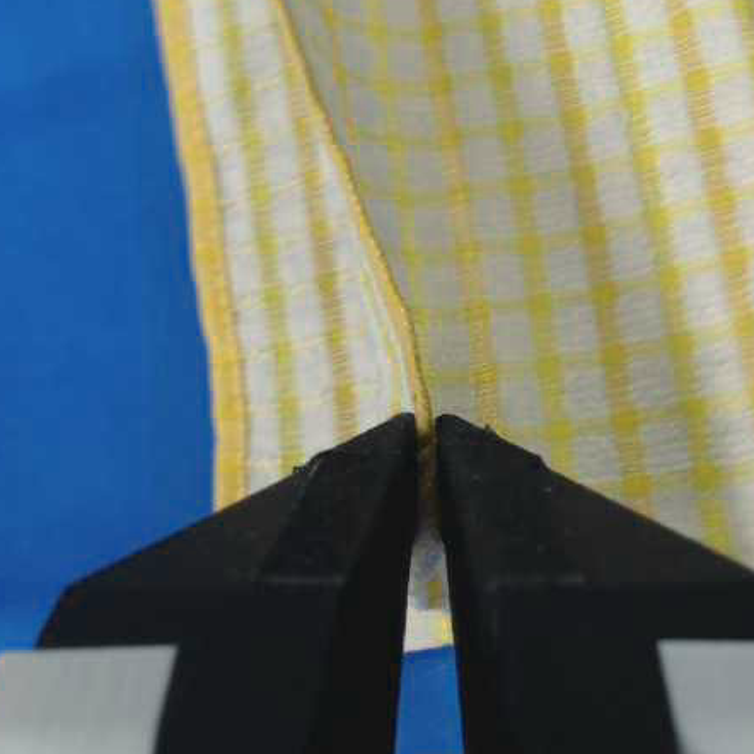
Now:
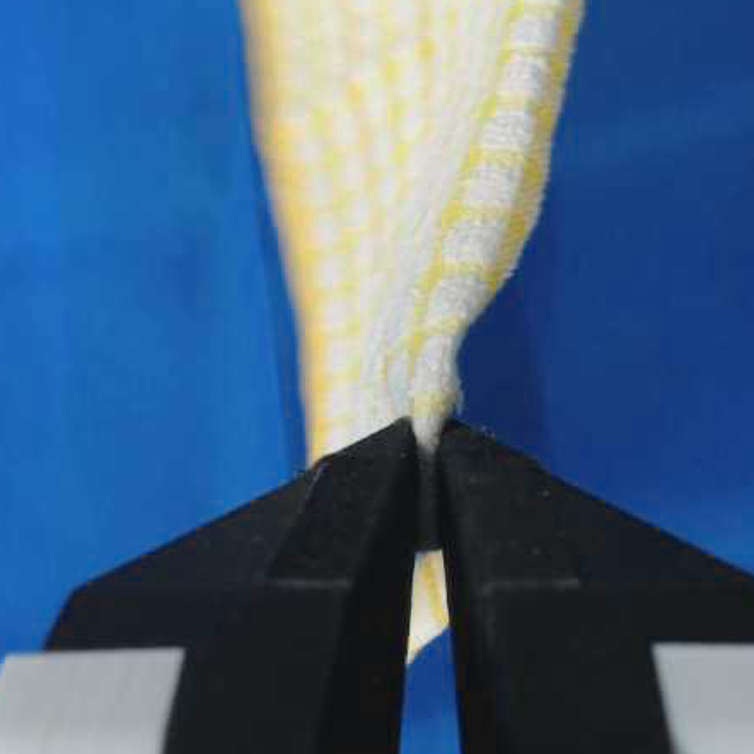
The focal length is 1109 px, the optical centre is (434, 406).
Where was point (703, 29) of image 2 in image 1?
out of view
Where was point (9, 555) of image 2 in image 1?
[80, 438]
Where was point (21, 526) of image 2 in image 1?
[92, 401]
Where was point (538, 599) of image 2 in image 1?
on the gripper
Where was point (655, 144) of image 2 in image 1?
out of view
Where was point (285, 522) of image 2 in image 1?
on the gripper
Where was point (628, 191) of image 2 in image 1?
out of view
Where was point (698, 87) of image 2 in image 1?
out of view
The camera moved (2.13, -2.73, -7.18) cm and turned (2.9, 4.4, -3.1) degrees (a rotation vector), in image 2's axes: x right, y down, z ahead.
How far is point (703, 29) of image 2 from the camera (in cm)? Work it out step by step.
Match in image 1: out of view, so can't triangulate
Depth ≈ 32.3 cm
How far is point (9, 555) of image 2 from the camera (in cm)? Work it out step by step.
Match in image 1: (80, 438)
Lens distortion: small
With the camera's turn undone = (80, 438) rotated by (-2.9, -4.4, 3.1) degrees = (-20, 474)
Parallax in y = 474 - 555 = -81 px
Pixels from centre = 474 - 406 = 68 px
Depth = (focal length * move down - pixels from centre * move ahead) / parallax = (1109 * (-2.73) - 68 * (-7.18)) / (-81) = (-3027.57 - (-488.24)) / (-81) = -2539.33 / (-81) = 31.3 cm
